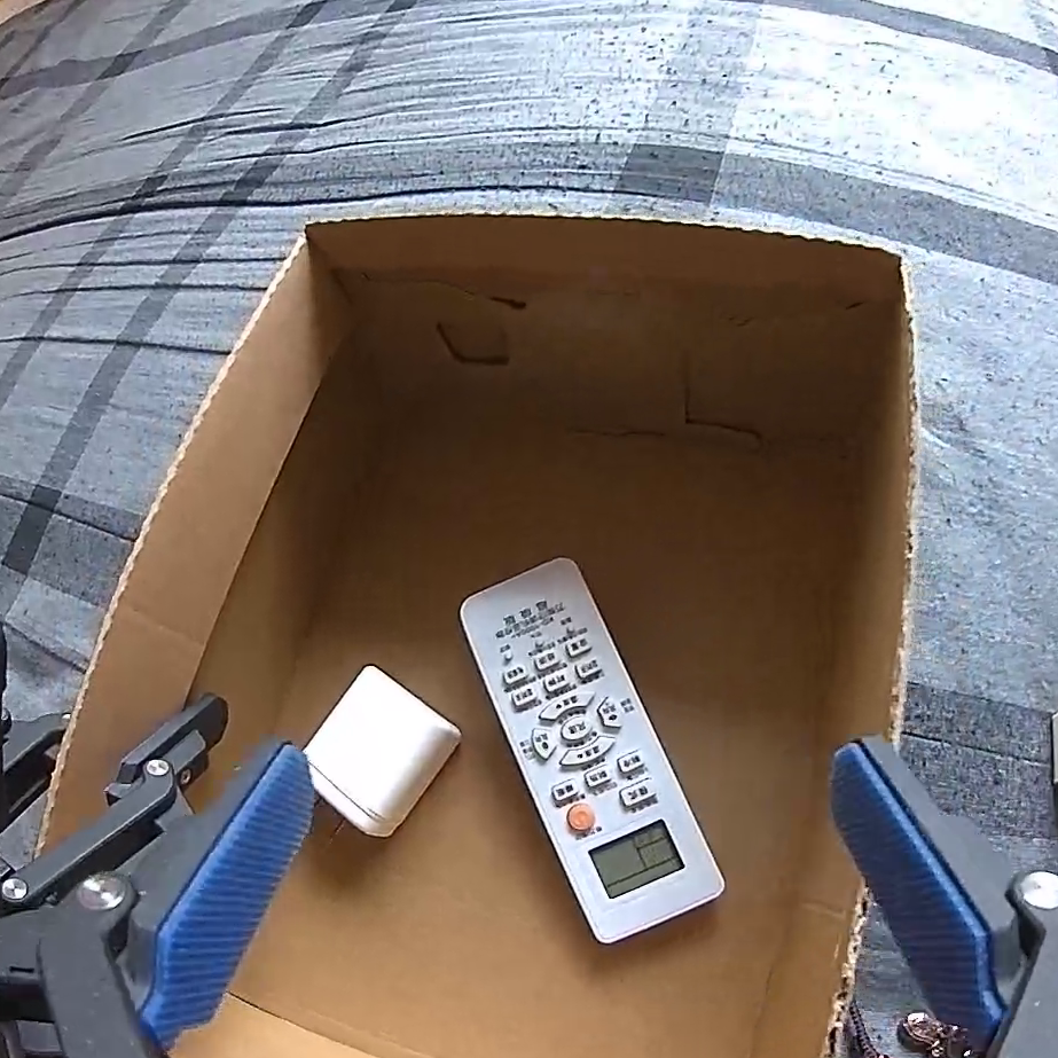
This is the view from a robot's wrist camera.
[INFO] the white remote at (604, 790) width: 1.9 in.
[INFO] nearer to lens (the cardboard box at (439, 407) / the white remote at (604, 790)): The white remote.
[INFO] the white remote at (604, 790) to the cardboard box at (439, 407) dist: 7.4 in.
